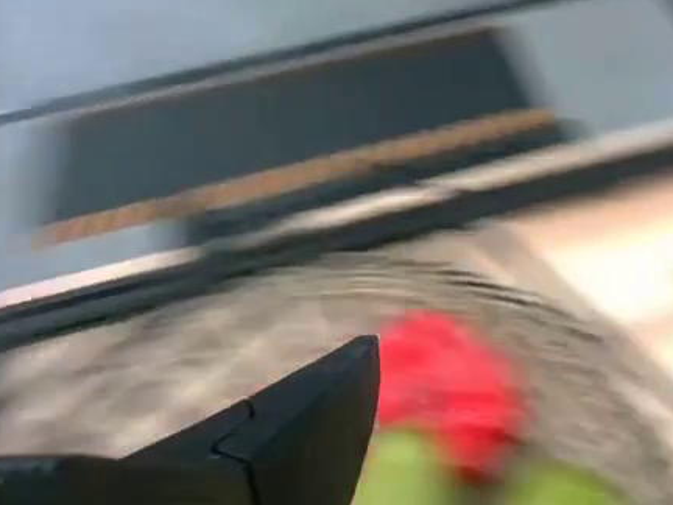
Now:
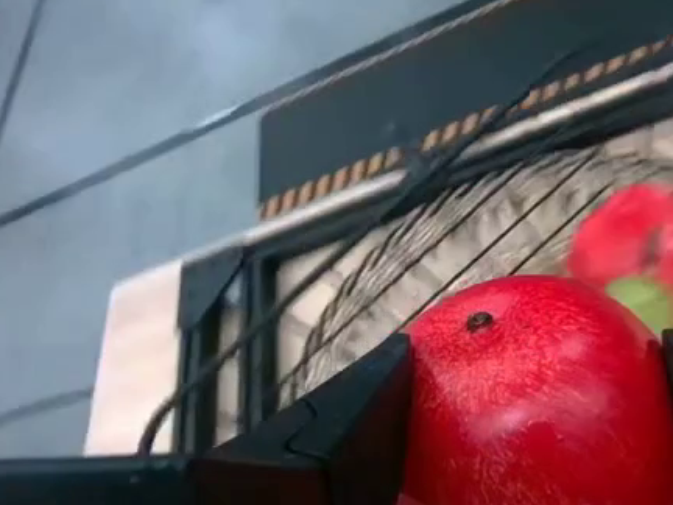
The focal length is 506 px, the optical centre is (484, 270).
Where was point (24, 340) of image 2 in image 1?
out of view
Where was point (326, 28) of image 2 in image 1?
[158, 38]
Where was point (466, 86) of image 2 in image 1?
[313, 127]
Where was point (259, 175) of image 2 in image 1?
[53, 193]
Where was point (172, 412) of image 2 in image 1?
out of view
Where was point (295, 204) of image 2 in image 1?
[91, 232]
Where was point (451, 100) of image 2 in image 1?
[294, 139]
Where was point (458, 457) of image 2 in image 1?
moved
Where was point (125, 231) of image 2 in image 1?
out of view
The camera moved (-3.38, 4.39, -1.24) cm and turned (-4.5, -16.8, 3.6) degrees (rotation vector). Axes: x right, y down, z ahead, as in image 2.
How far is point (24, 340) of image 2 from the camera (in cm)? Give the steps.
Match in image 1: out of view, so can't triangulate
Depth by eye ~ 184.7 cm
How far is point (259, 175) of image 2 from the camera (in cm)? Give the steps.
Match in image 1: (53, 193)
Lens distortion: small
Without the rotation = (53, 193) rotated by (4.5, 16.8, -3.6) degrees = (255, 187)
Parallax in y = 187 - 175 = 12 px
Pixels from centre = 187 - 270 = -83 px
Depth = (focal length * move down - pixels from centre * move ahead) / parallax = (506 * 4.39 - (-83) * (-1.24)) / 12 = (2221.34 - 102.92) / 12 = 2118.42 / 12 = 176.5 cm
